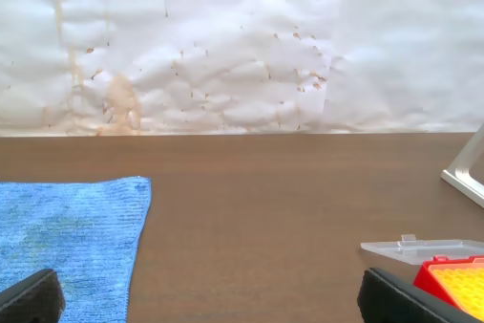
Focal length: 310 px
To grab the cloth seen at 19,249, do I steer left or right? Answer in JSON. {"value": "left"}
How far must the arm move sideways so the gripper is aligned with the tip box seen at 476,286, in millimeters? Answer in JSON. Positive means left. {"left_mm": -216}
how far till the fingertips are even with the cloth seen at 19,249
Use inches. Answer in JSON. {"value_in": 7.0}
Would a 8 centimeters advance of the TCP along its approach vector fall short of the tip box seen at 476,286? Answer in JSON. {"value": true}
